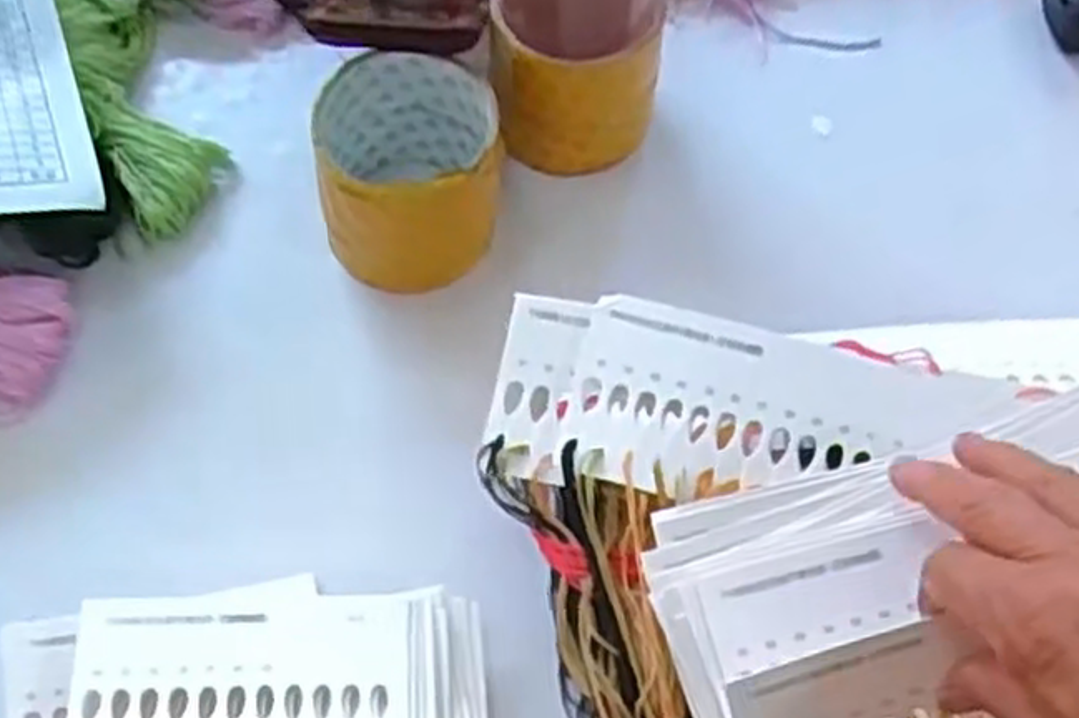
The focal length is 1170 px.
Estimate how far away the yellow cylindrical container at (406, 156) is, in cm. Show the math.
Opposite edges: (406, 52), (406, 293)
True size ≈ 11.1 cm
Size in the image = 293 - 52 = 241 px
Depth = focal length · true size / size in the image = 1170 · 11.1 / 241 = 53.9 cm
